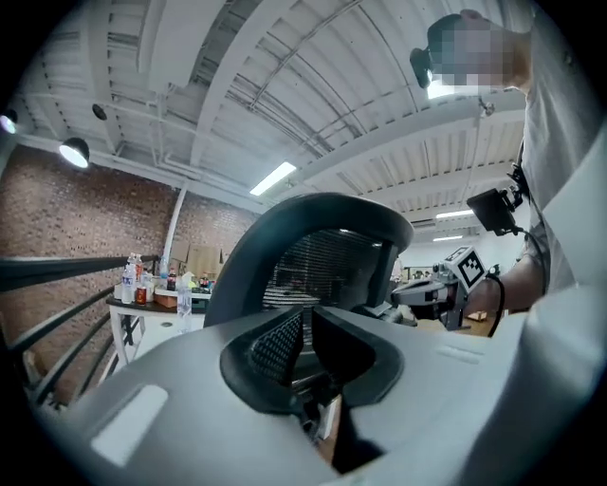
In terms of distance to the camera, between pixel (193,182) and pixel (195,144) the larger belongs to pixel (193,182).
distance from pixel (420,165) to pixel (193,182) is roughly 4.43 m
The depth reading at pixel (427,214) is 3.38 m.
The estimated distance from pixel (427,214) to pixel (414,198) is 0.81 m.
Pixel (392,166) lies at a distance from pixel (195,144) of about 3.33 m.
